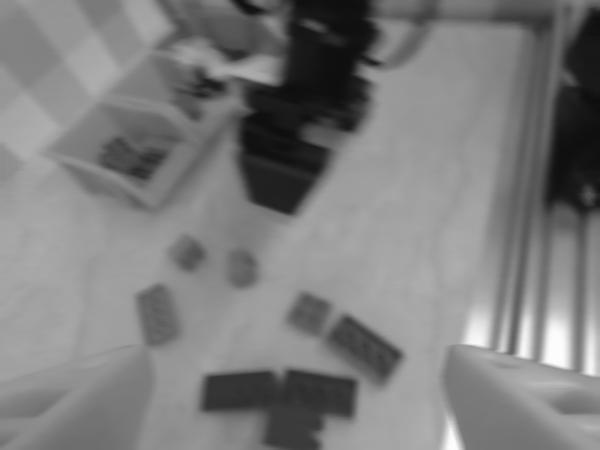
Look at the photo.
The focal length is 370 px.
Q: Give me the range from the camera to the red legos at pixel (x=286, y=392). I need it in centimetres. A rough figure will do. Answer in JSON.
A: {"answer_cm": 31}
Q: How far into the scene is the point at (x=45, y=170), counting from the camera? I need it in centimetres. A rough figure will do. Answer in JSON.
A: {"answer_cm": 59}
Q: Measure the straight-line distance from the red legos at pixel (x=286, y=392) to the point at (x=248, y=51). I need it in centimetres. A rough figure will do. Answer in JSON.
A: {"answer_cm": 56}
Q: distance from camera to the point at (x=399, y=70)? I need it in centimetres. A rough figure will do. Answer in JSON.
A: {"answer_cm": 57}
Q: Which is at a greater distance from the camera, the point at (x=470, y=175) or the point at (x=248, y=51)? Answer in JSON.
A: {"answer": "point at (x=248, y=51)"}
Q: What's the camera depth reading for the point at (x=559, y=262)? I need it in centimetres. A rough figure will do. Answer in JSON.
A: {"answer_cm": 36}
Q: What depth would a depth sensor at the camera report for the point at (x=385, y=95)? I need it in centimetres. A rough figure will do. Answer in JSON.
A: {"answer_cm": 54}
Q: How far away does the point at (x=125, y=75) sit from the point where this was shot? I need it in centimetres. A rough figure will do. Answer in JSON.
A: {"answer_cm": 56}
